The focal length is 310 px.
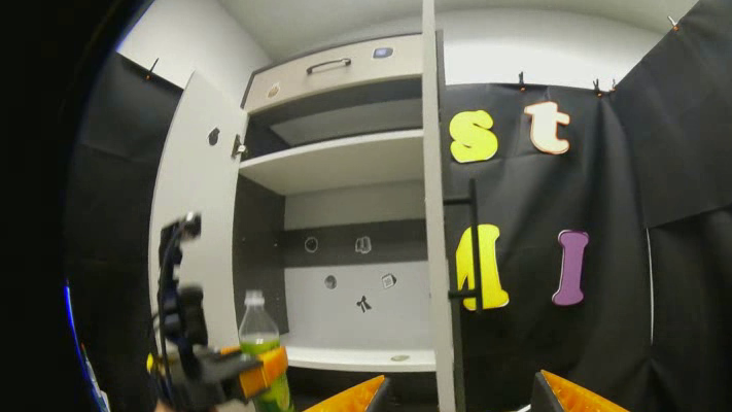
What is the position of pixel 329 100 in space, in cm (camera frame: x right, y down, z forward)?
(-9.8, -27.6, 66.5)

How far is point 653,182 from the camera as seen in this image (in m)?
0.77

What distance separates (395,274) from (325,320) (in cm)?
23.7

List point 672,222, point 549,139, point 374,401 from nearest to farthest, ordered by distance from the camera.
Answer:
1. point 374,401
2. point 672,222
3. point 549,139

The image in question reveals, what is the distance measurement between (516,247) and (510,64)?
3.069 ft

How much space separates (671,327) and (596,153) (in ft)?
2.66

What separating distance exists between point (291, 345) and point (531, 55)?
5.192 ft

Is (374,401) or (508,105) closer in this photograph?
(374,401)

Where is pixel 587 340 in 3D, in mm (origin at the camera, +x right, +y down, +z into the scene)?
(762, 514, 787)

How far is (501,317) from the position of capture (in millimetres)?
894

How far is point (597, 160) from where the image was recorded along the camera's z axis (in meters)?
0.94

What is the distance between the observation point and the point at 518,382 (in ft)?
2.68

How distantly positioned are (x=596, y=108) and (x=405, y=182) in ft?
3.15

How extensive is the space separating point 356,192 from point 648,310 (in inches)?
44.61

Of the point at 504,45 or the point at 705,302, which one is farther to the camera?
the point at 504,45

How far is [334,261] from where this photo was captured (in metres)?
0.79

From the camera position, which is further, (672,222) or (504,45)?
(504,45)

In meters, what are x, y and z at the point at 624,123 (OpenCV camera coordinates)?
(0.999, -0.485, 0.913)

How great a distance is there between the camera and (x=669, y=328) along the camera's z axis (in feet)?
1.94

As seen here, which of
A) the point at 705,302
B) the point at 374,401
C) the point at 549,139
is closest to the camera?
the point at 374,401

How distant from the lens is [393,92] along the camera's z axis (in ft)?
2.06

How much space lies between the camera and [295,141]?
869 mm

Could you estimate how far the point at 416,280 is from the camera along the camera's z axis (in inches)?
28.40
